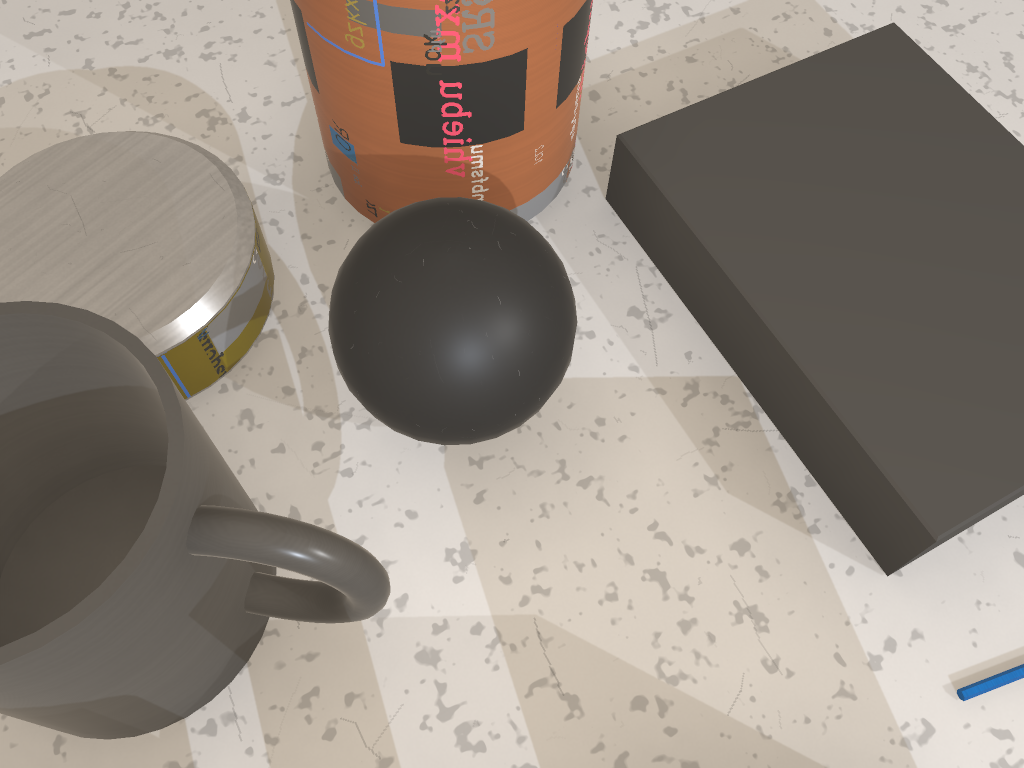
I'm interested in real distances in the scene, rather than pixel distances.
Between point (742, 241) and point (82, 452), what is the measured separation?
192 millimetres

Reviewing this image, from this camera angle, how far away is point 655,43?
344 mm

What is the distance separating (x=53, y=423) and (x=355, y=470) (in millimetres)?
79

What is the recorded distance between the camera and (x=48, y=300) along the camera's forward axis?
0.793 ft

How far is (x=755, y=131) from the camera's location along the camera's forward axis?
28.0 centimetres

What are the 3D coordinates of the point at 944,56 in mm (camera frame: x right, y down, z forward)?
(166, -126, 344)

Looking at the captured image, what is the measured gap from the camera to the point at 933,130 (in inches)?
11.11

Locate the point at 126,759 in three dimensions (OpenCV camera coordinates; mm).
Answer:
(-95, 93, 221)

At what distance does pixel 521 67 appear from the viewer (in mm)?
234

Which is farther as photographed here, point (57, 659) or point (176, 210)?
point (176, 210)

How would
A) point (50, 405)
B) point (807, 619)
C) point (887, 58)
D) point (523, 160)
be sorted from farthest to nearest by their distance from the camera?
point (887, 58), point (523, 160), point (807, 619), point (50, 405)

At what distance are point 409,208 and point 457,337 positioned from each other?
0.133 feet

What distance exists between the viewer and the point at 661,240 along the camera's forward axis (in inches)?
11.11

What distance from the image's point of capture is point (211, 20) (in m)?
0.344

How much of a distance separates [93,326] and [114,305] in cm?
6.4

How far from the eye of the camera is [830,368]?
241 millimetres

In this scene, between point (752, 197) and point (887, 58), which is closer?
point (752, 197)
